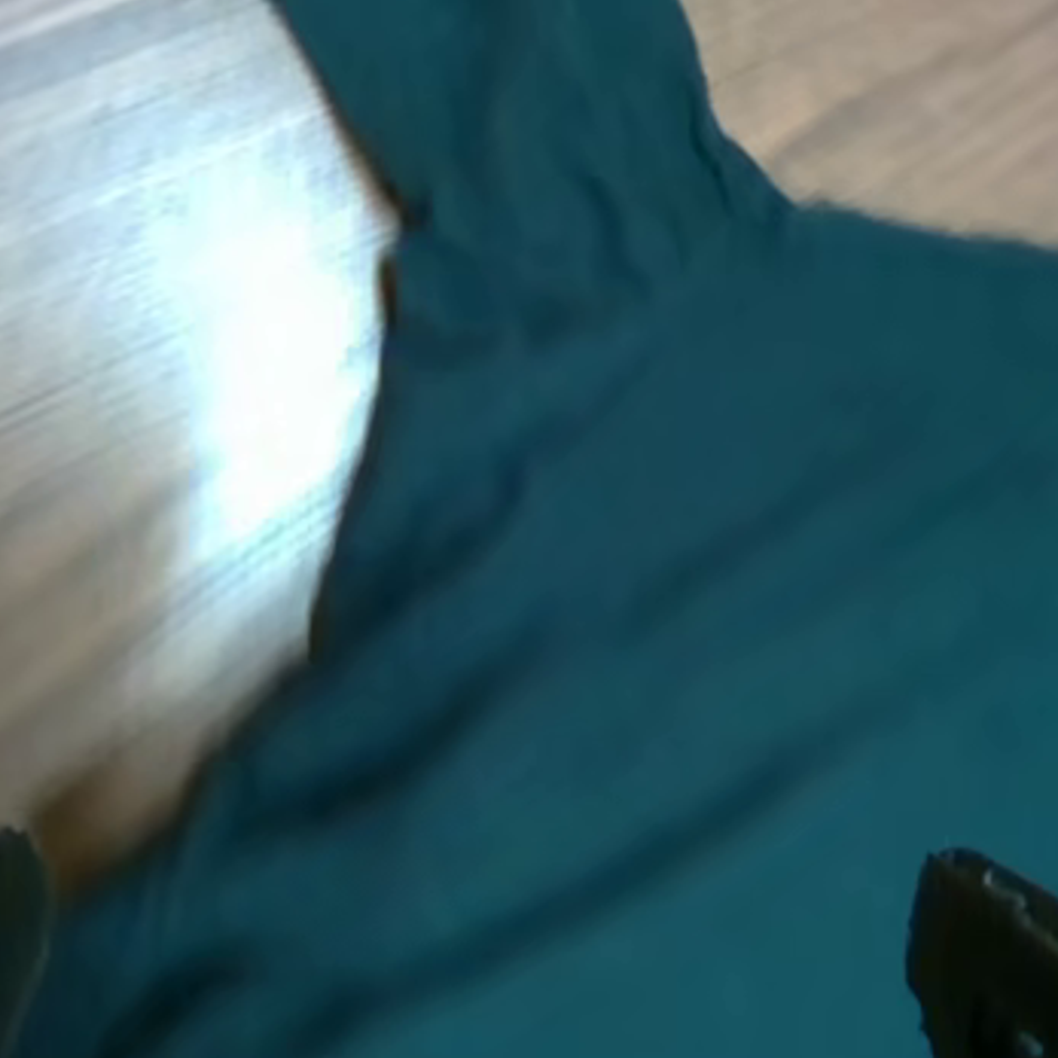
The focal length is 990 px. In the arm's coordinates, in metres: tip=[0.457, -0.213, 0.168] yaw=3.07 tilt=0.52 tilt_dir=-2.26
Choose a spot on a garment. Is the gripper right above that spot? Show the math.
Garment: at (897, 544)
Where the gripper would land: (272, 638)
Offset right in the picture ≈ 0.197 m
Offset up in the picture ≈ 0.023 m
Picture right, in the arm's axes = (cos(yaw), sin(yaw)) = (cos(3.07), sin(3.07)) = (-0.997, 0.072)
Picture up, in the arm's axes = (-sin(yaw), cos(yaw)) = (-0.072, -0.997)
Move = offset right · picture right + offset up · picture up = 0.197 · (-0.997, 0.072) + 0.023 · (-0.072, -0.997) = (-0.198, -0.009) m
New position = tip + move = (0.457, -0.213) + (-0.198, -0.009) = (0.259, -0.222) m
Distance to move = √((-0.198)² + (-0.009)²) = 0.198 m
Lined up (within 0.02 m)? 0.198 ≥ 0.02, so no
